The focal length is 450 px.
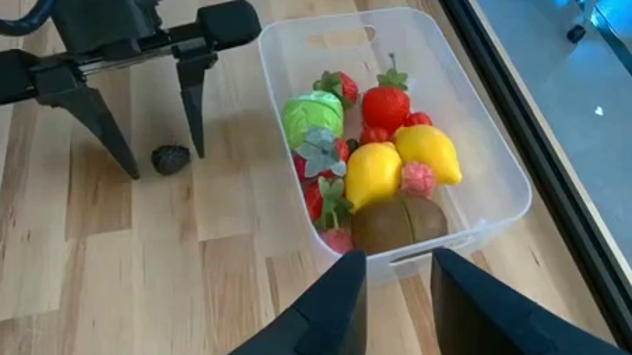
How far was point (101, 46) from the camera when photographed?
1.002 ft

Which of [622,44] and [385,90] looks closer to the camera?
[385,90]

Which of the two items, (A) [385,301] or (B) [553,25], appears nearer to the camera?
(A) [385,301]

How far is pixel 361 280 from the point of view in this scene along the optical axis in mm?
87

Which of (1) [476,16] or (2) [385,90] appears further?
(1) [476,16]

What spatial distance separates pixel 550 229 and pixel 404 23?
208mm

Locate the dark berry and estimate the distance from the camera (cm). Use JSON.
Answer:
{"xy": [169, 158], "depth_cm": 34.8}

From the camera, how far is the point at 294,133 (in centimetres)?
34.2

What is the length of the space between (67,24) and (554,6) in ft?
6.796

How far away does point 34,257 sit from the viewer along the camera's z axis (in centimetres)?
31.9

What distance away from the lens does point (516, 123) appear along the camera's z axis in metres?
0.384

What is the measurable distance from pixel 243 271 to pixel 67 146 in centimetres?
17.4

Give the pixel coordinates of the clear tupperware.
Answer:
[494,167]

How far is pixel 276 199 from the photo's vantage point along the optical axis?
1.145ft

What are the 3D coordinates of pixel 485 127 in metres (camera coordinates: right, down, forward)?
(0.120, -0.035, 0.312)

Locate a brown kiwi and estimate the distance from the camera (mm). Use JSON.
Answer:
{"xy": [399, 222], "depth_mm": 290}

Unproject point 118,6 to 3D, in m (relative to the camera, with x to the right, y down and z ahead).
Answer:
(-0.116, -0.101, 0.283)

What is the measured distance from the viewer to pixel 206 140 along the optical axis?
0.376 m

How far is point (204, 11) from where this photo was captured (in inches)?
12.76

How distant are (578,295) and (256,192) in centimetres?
25.3
